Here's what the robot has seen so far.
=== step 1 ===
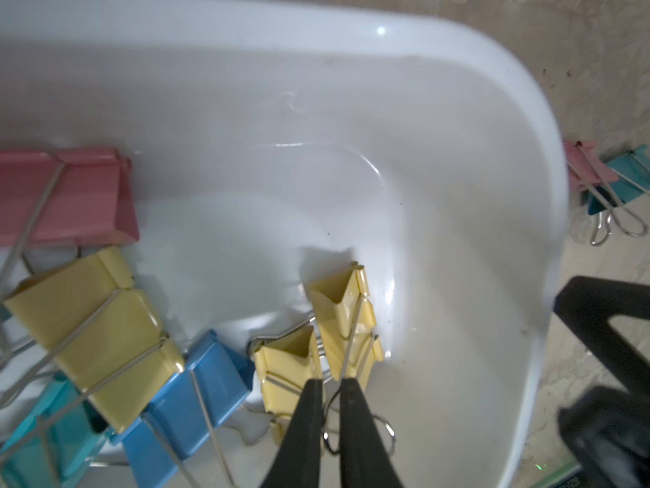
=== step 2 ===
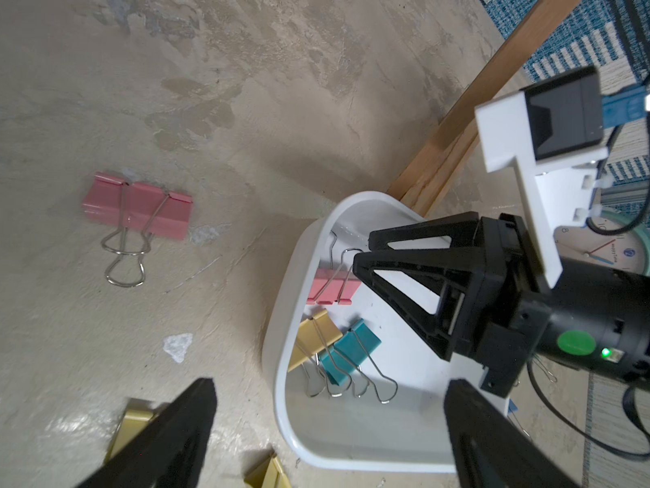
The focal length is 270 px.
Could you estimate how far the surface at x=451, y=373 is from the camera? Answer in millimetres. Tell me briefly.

Roughly 301 mm.

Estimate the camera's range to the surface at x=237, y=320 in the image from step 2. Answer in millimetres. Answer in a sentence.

I'd estimate 198 mm.

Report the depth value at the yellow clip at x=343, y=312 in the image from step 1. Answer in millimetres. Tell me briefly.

Looks like 111 mm.

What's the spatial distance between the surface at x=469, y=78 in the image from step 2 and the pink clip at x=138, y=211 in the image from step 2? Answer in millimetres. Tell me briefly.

415 mm or so.

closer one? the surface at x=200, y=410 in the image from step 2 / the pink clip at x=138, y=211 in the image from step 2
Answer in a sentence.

The surface at x=200, y=410 in the image from step 2 is the nearer one.

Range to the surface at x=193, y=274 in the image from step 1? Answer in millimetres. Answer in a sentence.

It's about 102 mm away.

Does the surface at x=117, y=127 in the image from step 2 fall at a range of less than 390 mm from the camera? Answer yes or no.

Yes.

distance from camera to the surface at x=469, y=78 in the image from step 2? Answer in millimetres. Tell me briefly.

362 mm or so.

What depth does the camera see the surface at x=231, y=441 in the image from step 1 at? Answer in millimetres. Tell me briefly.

About 129 mm.

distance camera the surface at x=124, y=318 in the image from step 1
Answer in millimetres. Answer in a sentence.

The camera is 89 mm from the surface at x=124, y=318 in the image from step 1.

